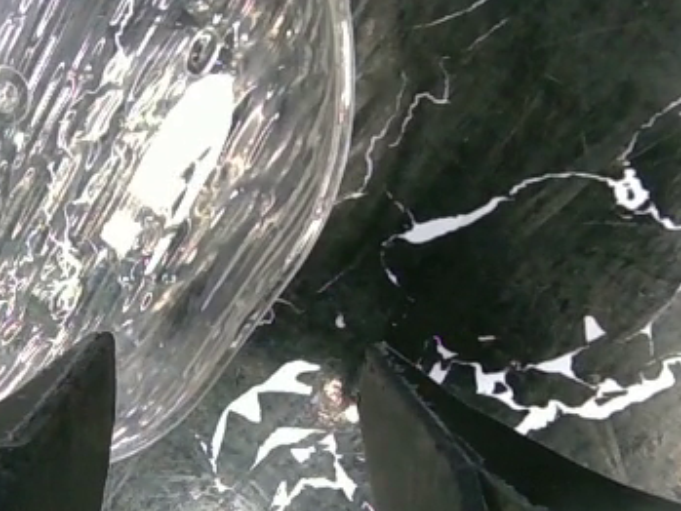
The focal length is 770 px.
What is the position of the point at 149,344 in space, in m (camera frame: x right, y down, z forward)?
(-0.042, 0.019, 0.164)

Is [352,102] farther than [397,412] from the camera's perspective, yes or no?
Yes

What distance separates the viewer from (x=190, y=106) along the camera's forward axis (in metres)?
0.15

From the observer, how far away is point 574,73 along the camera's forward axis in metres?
0.13

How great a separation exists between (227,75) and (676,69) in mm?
77

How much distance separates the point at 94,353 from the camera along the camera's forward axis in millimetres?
130

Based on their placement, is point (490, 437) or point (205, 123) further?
point (205, 123)

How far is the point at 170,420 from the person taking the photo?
168mm

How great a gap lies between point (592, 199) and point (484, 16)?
0.04 metres

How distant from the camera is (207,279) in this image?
15.7 centimetres

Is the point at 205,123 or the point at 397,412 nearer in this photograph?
the point at 397,412

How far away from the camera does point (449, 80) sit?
138 mm

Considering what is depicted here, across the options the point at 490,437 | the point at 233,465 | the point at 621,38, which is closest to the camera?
the point at 490,437

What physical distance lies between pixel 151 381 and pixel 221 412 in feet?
0.06

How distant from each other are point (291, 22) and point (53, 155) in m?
0.06

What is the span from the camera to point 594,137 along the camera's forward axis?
0.14 meters

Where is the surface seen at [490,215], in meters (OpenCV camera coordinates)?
(0.027, -0.007, 0.142)

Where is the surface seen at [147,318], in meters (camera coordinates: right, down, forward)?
(-0.042, 0.014, 0.162)

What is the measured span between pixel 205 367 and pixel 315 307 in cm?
2.9

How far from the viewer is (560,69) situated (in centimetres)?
13.4

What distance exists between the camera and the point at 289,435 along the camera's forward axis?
0.16 meters

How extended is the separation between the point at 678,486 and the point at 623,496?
0.08 meters

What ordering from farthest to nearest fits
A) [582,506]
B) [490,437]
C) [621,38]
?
[621,38], [490,437], [582,506]
